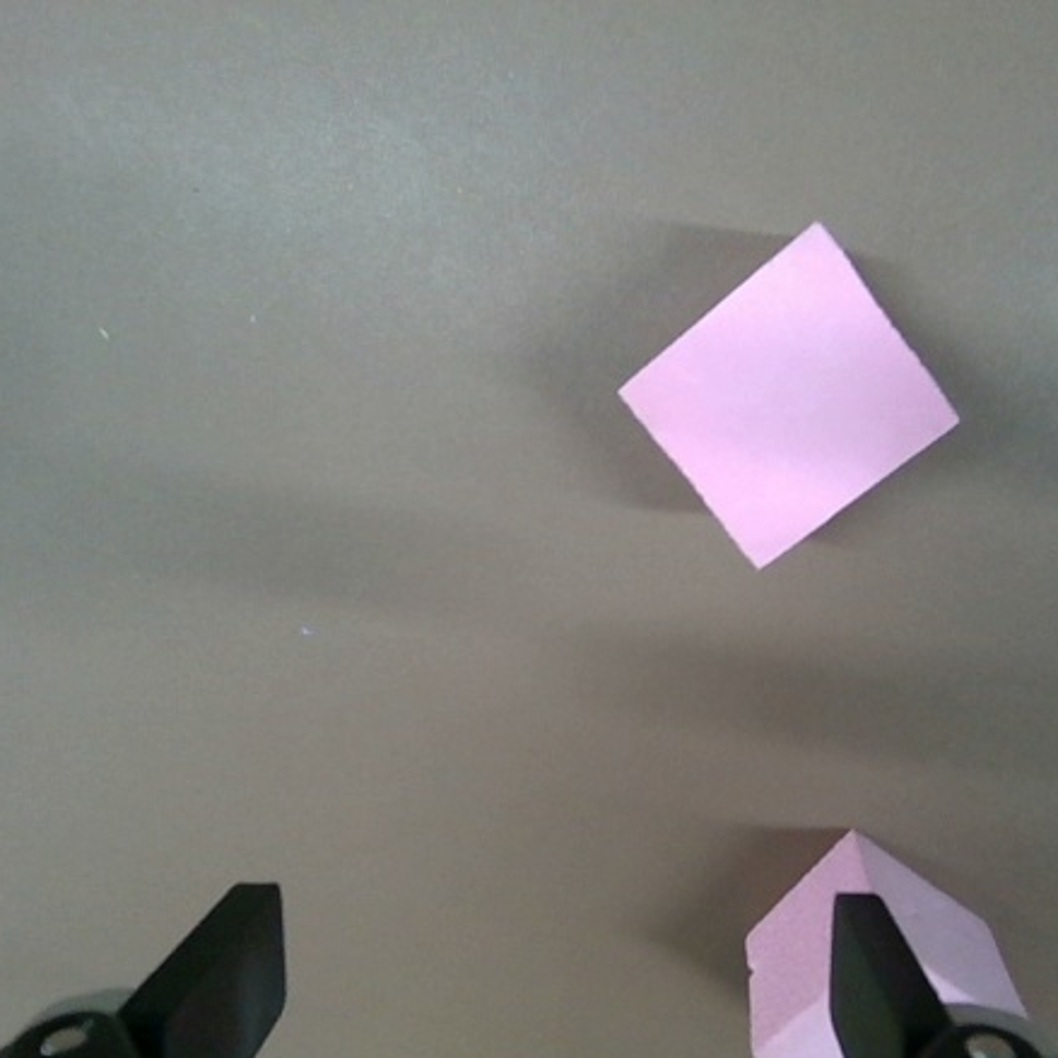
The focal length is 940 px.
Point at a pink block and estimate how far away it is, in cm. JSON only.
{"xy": [794, 398], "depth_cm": 22.9}
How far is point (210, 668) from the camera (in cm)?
33.4
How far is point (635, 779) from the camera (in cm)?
33.2
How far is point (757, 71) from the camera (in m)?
0.261
